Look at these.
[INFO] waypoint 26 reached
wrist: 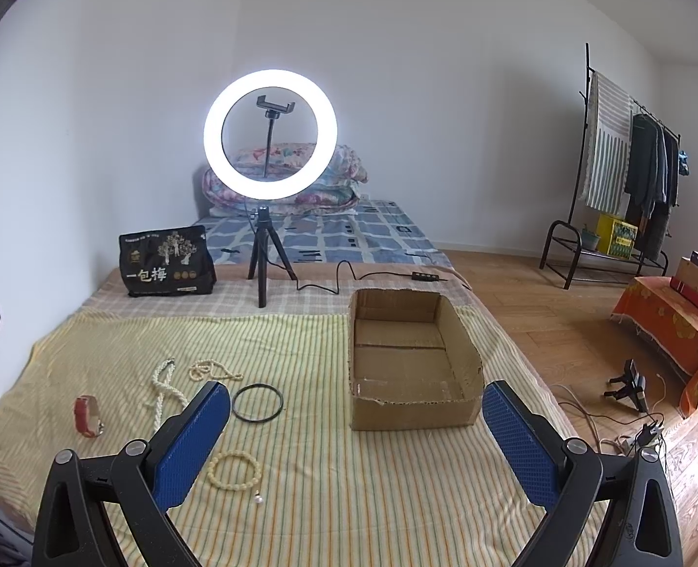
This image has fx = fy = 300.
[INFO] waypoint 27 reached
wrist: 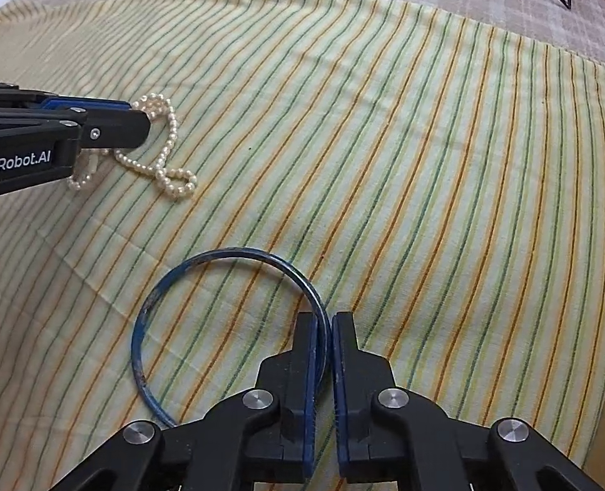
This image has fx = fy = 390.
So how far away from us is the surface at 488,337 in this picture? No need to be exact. ~5 inches
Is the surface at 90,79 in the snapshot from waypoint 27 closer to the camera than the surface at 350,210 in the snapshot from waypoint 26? Yes
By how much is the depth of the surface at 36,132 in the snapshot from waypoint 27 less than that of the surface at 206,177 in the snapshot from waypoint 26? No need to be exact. 43 inches
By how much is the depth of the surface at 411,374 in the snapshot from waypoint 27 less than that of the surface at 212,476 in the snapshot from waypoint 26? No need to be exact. 6 inches
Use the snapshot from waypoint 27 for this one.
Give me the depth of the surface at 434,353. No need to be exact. ~5 inches
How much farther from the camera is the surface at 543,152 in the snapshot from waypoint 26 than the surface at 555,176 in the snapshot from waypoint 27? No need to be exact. 60 inches
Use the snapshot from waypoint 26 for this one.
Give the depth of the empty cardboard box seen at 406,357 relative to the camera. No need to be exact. ~18 inches
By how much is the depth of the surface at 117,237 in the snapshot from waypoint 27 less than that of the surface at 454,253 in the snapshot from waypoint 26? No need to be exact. 69 inches
